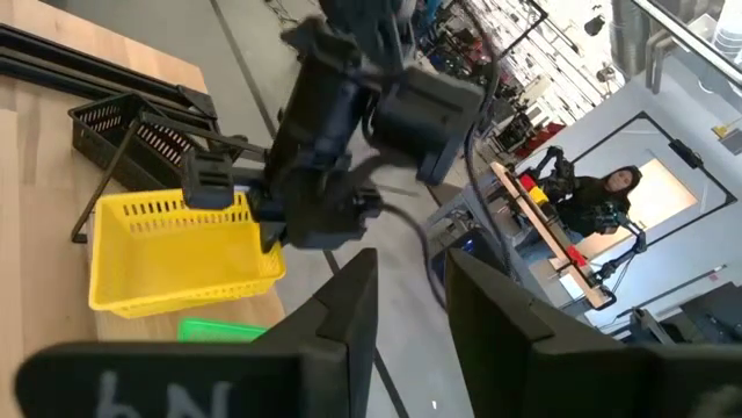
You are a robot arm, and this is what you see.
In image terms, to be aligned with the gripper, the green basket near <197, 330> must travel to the right.
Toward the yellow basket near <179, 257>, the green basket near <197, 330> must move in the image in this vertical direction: up.
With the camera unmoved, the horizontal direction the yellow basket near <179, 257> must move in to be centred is right.
